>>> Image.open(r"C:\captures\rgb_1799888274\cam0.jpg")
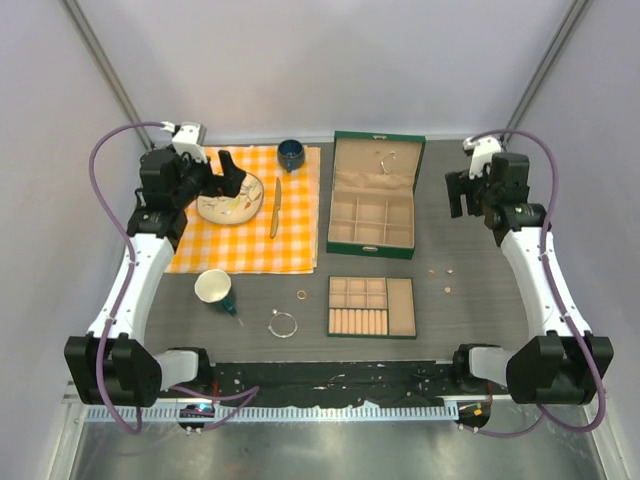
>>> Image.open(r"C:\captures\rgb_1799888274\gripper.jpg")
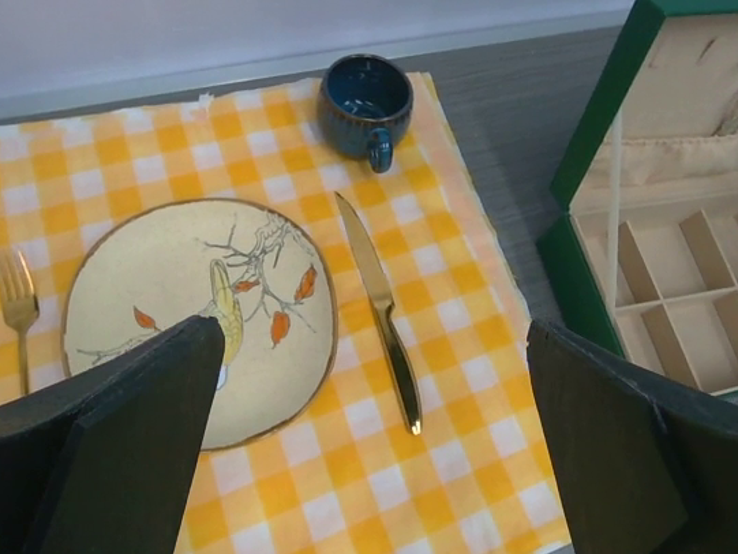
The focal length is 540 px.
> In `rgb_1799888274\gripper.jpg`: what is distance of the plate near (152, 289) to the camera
0.412 m
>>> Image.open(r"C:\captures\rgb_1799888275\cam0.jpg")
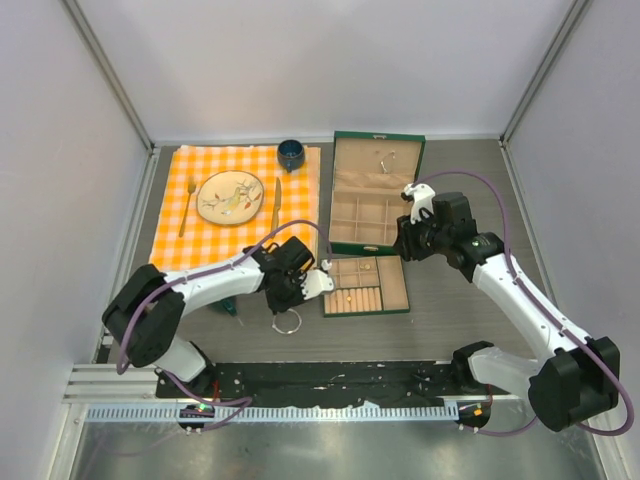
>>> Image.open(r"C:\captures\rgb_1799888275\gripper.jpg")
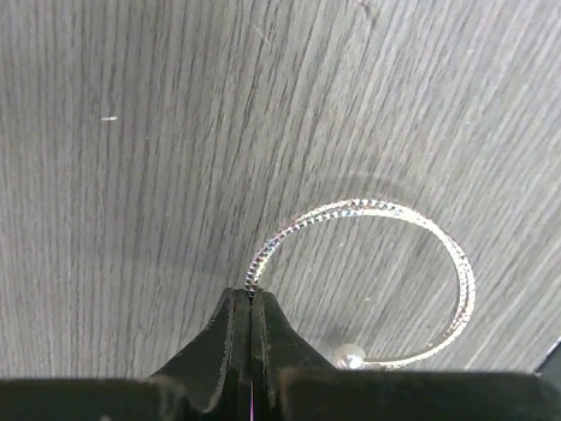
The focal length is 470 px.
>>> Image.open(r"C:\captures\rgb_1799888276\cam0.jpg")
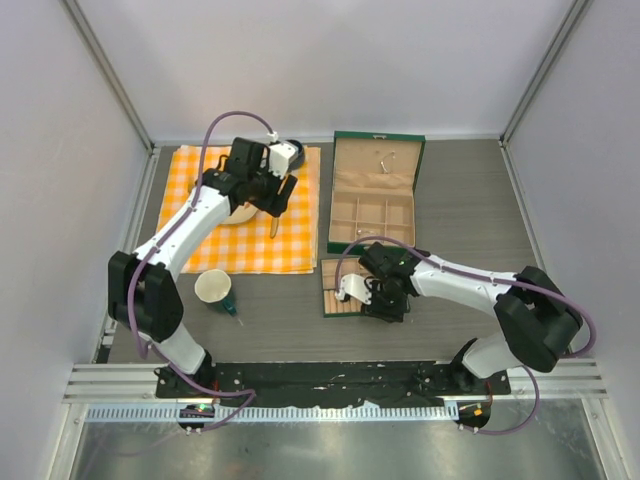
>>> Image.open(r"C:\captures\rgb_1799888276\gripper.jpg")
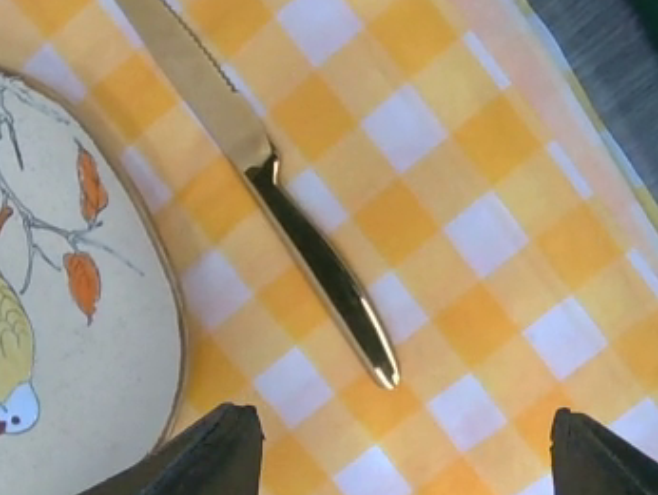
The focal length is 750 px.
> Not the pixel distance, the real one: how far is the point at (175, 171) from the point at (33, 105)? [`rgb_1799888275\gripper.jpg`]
0.040 m
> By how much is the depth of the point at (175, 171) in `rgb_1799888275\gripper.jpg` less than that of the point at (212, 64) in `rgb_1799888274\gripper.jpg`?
0.396 m
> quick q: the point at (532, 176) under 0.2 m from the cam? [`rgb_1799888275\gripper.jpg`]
yes
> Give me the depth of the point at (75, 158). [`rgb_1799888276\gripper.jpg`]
0.307 m
